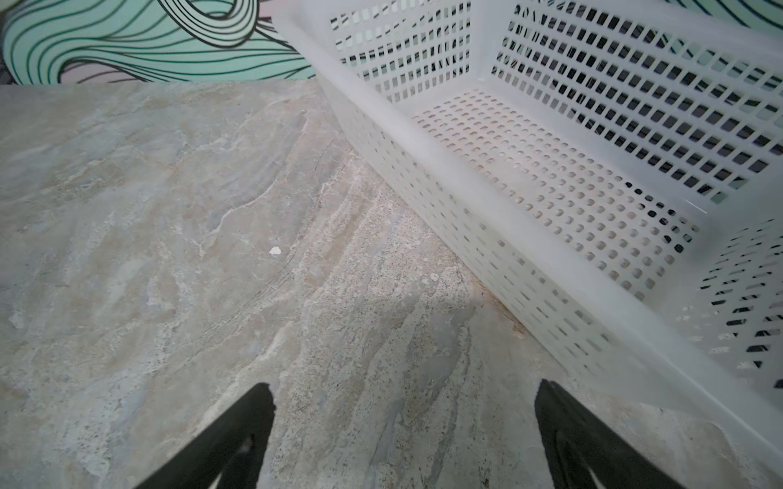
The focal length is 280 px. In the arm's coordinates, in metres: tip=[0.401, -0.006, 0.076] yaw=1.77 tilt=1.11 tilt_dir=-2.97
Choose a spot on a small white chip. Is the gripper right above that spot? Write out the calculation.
Small white chip: pixel (275, 251)
Spot straight below the gripper: (389, 422)
Offset right in the picture ≈ -0.089 m
Offset up in the picture ≈ 0.104 m
Picture right, in the arm's axes = (cos(yaw), sin(yaw)) = (cos(1.77), sin(1.77)) = (-0.198, 0.980)
Picture up, in the arm's axes = (-sin(yaw), cos(yaw)) = (-0.980, -0.198)
Move = offset right * picture right + offset up * picture up = -0.089 * (-0.198, 0.980) + 0.104 * (-0.980, -0.198) = (-0.084, -0.108) m
New position = tip + move = (0.401, -0.006) + (-0.084, -0.108) = (0.317, -0.114) m
Distance to move = sqrt((-0.084)^2 + (-0.108)^2) = 0.137 m
Lined up (within 0.02 m)? 0.137 >= 0.02, so no
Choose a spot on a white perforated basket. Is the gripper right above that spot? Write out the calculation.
White perforated basket: pixel (381, 115)
Spot straight below the gripper: (389, 422)
Offset right in the picture ≈ -0.010 m
Offset up in the picture ≈ 0.117 m
Picture right, in the arm's axes = (cos(yaw), sin(yaw)) = (cos(1.77), sin(1.77)) = (-0.198, 0.980)
Picture up, in the arm's axes = (-sin(yaw), cos(yaw)) = (-0.980, -0.198)
Move = offset right * picture right + offset up * picture up = -0.010 * (-0.198, 0.980) + 0.117 * (-0.980, -0.198) = (-0.113, -0.033) m
New position = tip + move = (0.401, -0.006) + (-0.113, -0.033) = (0.288, -0.039) m
Distance to move = sqrt((-0.113)^2 + (-0.033)^2) = 0.118 m
Lined up (within 0.02 m)? 0.118 >= 0.02, so no
